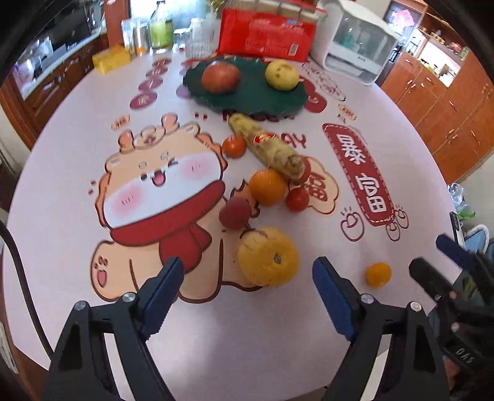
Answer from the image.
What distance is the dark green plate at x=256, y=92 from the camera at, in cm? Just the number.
30.7
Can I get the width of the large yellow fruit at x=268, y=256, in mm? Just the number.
52
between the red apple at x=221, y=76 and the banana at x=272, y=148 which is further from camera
red apple
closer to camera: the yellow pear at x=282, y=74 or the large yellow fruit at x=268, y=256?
large yellow fruit
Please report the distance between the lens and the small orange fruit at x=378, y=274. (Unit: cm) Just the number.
17.8
